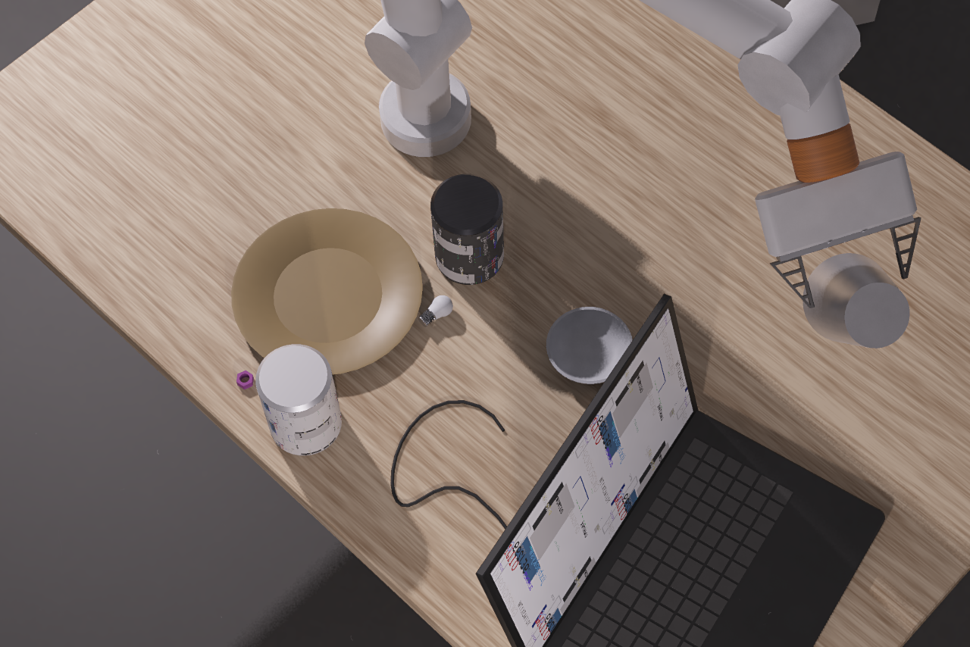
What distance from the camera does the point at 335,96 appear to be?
1.98m

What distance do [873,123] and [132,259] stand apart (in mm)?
828

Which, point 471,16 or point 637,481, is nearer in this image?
point 637,481

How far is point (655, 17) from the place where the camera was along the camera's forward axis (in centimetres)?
202.6

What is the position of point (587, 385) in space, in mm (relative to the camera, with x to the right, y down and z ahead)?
(106, 64, 1804)

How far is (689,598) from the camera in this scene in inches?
66.18

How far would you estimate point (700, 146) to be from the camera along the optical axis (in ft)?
6.37

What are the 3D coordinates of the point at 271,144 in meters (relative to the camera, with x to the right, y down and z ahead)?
(-0.238, -0.200, 1.954)

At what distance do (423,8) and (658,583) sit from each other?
2.017ft

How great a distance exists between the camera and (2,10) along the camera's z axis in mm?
2811

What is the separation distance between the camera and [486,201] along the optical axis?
1783 millimetres

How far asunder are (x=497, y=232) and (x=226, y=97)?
1.294ft

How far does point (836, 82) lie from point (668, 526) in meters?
0.46

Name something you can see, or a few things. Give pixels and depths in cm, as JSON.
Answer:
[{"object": "cup", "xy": [855, 302], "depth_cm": 159.4}, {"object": "laptop", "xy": [672, 526], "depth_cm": 171.6}]

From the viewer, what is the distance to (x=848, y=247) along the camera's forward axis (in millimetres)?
1875

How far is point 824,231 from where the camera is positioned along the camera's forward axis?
1.61 metres

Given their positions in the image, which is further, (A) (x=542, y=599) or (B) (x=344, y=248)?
(B) (x=344, y=248)

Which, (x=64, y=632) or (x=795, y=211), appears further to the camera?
(x=64, y=632)
